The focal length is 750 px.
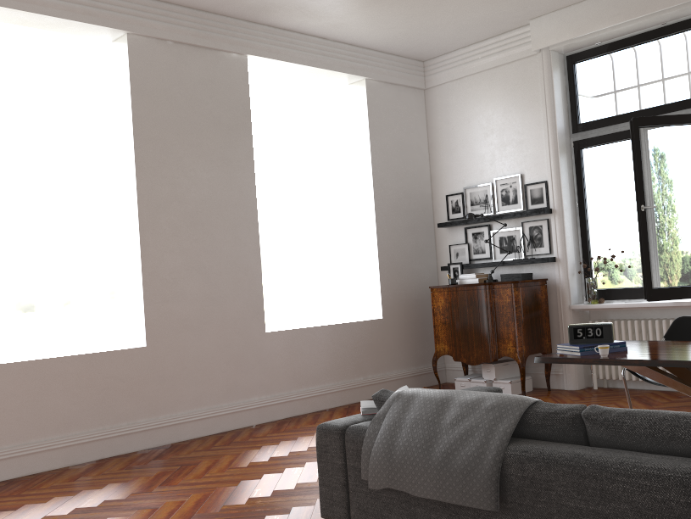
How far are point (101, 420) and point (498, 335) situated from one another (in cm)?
397

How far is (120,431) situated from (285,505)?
2438 mm

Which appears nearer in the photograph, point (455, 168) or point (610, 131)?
point (610, 131)

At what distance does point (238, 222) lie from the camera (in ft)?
24.2

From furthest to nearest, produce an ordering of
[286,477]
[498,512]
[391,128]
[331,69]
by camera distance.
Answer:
[391,128] → [331,69] → [286,477] → [498,512]

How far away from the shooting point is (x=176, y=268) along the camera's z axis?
272 inches

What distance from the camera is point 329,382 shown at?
800 centimetres

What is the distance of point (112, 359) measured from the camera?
6.44m

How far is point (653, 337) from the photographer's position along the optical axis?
7.37 meters

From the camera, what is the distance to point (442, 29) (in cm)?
817

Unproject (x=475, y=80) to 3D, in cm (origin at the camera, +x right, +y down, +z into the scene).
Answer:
(152, -211, 877)

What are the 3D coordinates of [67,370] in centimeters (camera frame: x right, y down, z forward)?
(-225, 90, 618)

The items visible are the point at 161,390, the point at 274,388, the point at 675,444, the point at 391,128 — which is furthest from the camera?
the point at 391,128

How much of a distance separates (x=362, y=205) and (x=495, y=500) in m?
6.26

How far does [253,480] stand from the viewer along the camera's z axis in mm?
5181

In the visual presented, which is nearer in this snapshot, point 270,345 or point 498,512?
point 498,512

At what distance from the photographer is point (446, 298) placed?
8.36 meters

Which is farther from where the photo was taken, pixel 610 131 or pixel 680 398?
pixel 610 131

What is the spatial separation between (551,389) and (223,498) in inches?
175

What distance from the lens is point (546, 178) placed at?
8.09m

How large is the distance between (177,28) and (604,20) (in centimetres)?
415

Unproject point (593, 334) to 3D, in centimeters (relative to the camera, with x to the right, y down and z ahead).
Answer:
(155, 47, 463)

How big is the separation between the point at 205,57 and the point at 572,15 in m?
3.73
